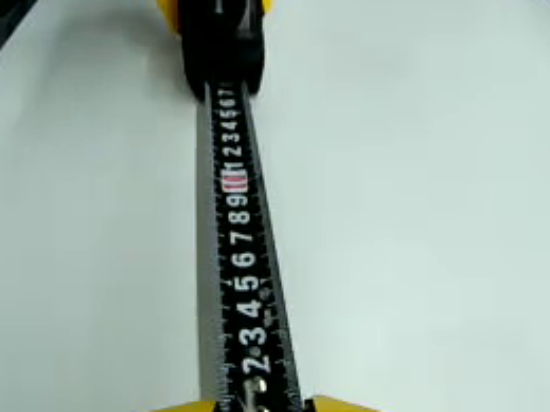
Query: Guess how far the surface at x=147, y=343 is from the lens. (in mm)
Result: 155mm
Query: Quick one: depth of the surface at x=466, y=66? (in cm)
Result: 28.9cm
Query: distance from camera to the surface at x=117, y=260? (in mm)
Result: 179mm
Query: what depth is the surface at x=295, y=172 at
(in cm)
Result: 21.5cm
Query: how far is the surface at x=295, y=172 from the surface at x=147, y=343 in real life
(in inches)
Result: 4.2in
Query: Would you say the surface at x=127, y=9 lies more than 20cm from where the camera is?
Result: Yes
